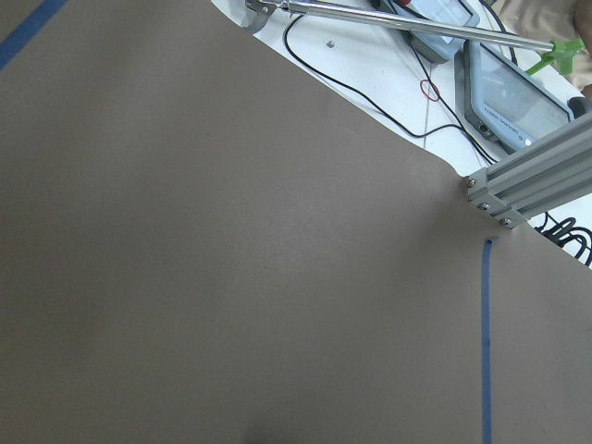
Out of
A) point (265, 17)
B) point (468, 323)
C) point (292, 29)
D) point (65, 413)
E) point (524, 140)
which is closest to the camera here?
point (65, 413)

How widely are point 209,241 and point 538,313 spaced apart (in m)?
0.34

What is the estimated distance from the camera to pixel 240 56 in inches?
13.34

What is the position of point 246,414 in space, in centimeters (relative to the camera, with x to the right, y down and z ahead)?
(-2.7, 10.4, 23.5)

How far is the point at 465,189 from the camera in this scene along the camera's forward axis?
0.42 meters

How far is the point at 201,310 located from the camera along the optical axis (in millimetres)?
245

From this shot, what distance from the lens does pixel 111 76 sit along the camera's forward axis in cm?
27.2

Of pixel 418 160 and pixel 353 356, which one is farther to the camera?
pixel 418 160

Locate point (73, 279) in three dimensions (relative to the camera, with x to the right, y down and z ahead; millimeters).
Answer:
(-112, 28, 216)

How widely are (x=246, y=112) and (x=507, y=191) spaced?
254mm

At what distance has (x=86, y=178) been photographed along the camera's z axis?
239 mm

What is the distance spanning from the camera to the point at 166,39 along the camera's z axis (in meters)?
0.31

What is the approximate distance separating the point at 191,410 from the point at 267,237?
0.11 metres

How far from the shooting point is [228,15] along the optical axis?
508mm

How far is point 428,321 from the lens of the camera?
336 millimetres

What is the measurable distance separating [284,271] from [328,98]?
0.566 feet

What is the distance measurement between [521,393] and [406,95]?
44.0 cm

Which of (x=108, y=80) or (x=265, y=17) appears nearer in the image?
(x=108, y=80)

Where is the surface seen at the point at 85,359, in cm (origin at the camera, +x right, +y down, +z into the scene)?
(-10.1, 6.5, 20.6)

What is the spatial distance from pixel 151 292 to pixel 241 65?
0.638 feet

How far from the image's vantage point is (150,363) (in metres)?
0.22

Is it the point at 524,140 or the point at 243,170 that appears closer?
the point at 243,170

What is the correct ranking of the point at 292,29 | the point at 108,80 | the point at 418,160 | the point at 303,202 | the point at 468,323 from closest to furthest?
the point at 108,80
the point at 303,202
the point at 468,323
the point at 418,160
the point at 292,29
